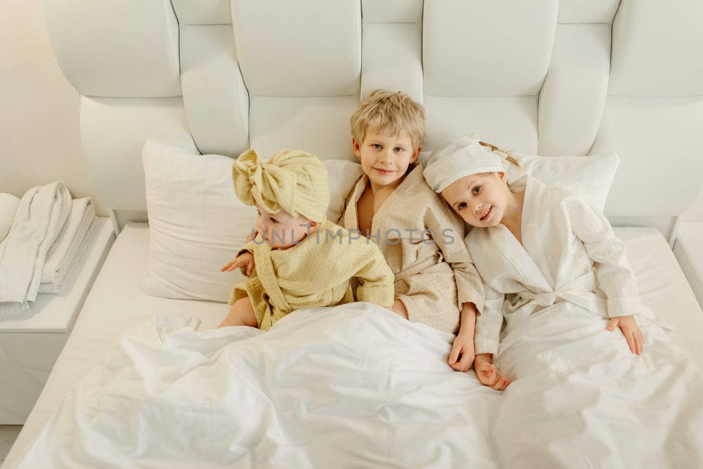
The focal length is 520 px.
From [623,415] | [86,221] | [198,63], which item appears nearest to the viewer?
[623,415]

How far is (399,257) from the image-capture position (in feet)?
4.58

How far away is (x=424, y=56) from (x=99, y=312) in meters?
1.15

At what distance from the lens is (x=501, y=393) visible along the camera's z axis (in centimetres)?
116

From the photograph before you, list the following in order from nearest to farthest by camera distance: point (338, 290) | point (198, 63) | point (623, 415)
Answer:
point (623, 415) < point (338, 290) < point (198, 63)

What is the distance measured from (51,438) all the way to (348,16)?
1161 mm

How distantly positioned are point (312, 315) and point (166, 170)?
629mm

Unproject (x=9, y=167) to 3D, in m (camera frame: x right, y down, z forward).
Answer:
(-1.19, -0.23, 1.80)

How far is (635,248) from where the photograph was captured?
1.57 meters

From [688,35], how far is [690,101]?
7.9 inches

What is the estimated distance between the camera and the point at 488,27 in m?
1.32

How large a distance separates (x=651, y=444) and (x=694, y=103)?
0.99 metres

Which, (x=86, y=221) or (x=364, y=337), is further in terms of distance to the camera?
(x=86, y=221)

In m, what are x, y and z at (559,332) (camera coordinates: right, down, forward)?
(0.48, 0.23, 1.20)

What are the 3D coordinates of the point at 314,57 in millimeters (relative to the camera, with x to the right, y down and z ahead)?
(-100, -474, 1391)

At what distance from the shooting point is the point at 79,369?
50.8 inches

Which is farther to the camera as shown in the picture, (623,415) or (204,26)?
(204,26)

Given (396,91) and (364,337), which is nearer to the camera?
(364,337)

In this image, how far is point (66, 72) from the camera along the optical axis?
4.80ft

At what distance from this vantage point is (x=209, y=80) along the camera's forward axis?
1.45 m

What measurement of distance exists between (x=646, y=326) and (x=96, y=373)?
125cm

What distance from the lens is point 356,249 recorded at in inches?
45.6

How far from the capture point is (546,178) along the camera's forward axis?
4.61 ft
